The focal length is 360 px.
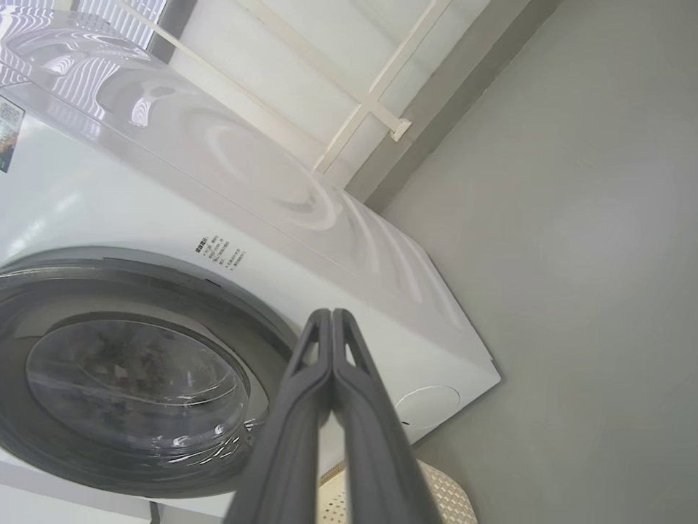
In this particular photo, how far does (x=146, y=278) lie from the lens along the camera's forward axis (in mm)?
351

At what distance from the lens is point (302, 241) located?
463 mm

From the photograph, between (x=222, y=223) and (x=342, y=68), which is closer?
(x=222, y=223)

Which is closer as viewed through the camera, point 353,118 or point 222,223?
point 222,223

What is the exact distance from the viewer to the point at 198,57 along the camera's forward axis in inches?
43.92

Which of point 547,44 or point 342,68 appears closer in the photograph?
point 547,44

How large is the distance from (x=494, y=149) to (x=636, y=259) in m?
0.505

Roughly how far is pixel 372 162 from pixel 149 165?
1049mm

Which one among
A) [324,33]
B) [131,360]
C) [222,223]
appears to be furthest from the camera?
[324,33]

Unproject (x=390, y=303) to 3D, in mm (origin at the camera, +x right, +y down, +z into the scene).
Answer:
(58, 59, 503)

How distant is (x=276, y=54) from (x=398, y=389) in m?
1.089

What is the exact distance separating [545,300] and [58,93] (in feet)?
2.307

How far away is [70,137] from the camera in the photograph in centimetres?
30.7

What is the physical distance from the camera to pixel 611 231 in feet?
1.878

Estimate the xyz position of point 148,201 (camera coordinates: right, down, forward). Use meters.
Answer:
(-0.199, -0.060, 0.343)

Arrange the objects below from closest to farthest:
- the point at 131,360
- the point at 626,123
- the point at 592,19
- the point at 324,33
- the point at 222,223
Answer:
the point at 222,223
the point at 131,360
the point at 626,123
the point at 592,19
the point at 324,33

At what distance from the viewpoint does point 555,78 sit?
35.13 inches

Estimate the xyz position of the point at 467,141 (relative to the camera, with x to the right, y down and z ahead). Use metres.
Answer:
(0.335, -0.341, 1.068)

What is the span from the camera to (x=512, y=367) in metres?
0.578

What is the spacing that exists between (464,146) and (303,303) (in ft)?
2.722

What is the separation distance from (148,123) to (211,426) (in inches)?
17.17

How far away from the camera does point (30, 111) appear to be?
296 millimetres

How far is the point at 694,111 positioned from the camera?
568 mm
